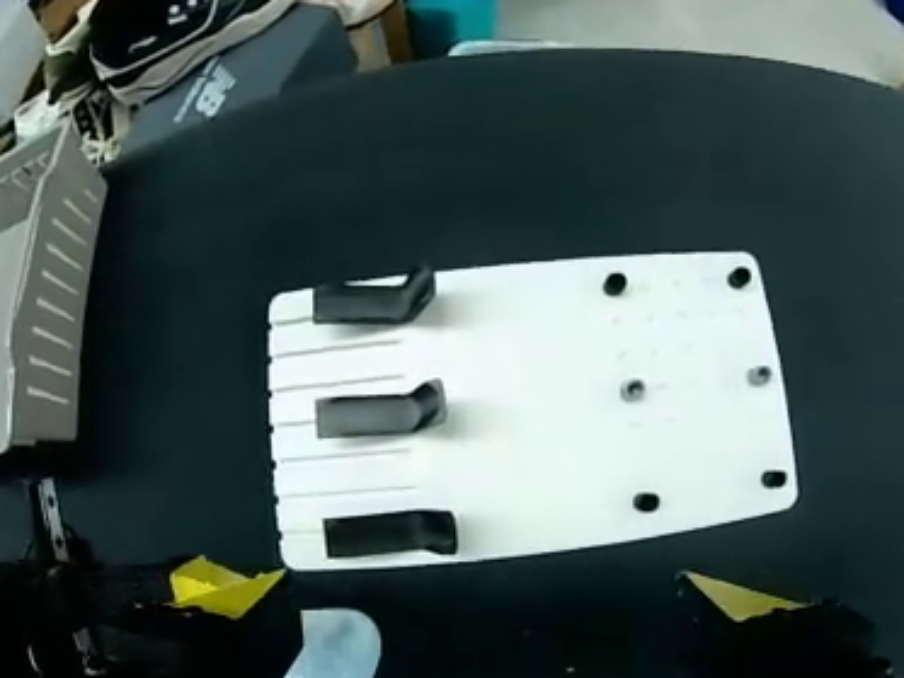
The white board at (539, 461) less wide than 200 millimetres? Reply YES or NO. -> YES
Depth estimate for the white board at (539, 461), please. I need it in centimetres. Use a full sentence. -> The distance from the camera to the white board at (539, 461) is 26.6 centimetres.
